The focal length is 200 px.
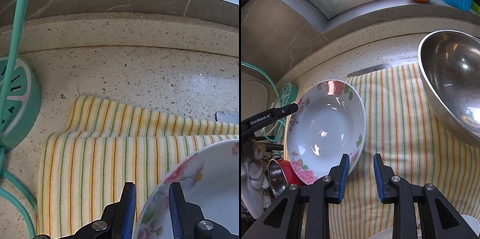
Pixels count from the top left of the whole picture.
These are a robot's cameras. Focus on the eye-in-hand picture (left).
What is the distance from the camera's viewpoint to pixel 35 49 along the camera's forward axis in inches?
9.61

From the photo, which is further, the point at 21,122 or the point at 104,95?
the point at 104,95

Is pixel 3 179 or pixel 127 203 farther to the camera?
pixel 3 179

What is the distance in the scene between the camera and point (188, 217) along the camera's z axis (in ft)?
0.26

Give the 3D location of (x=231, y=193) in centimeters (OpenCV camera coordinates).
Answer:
(9.2, 6.1, 13.6)

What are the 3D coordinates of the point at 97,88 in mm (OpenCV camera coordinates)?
(-26, -36, 225)

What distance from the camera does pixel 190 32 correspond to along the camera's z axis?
219 millimetres

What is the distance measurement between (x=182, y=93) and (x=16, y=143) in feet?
0.65

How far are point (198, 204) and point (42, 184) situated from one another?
0.426 feet

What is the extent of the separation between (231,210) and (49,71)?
0.25 m

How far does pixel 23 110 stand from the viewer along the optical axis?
18.4 centimetres

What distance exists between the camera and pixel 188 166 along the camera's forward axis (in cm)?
12.7

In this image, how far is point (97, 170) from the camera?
156 millimetres

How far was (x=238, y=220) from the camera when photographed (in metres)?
0.13

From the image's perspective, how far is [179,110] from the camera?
0.21 metres

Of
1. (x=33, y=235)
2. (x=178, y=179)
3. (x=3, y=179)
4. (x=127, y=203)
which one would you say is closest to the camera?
(x=127, y=203)

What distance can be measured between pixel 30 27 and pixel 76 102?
0.393 ft

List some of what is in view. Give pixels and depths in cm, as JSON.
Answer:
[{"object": "striped cloth", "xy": [99, 167], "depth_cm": 15.7}, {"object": "round teal power strip", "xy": [3, 107], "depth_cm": 14.5}]
